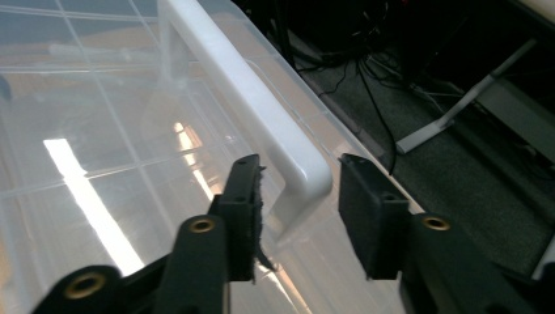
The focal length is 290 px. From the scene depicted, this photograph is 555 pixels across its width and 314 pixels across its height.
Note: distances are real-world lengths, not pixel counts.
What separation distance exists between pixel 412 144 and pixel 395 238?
58.72 inches

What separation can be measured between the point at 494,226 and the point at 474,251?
1573 mm

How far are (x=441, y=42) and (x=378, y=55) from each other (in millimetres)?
373

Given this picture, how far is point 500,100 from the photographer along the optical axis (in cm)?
130.2

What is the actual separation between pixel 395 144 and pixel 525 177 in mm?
774

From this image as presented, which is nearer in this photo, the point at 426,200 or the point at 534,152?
the point at 426,200

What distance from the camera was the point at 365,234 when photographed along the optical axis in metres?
0.083

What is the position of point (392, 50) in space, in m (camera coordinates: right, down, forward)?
(0.760, -0.704, 1.871)

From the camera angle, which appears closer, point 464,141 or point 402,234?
point 402,234

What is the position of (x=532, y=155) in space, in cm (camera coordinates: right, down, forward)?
(143.2, -1.0, 158.5)

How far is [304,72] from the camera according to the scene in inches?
61.87

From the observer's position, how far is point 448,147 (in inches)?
59.49

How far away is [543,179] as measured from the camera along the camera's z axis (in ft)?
5.073

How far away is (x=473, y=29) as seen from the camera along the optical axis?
5.048 feet

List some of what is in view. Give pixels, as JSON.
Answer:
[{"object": "white handle", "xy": [255, 104]}]

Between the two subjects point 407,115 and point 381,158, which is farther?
point 407,115

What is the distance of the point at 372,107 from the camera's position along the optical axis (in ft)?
5.062

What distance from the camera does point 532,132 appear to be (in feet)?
4.147
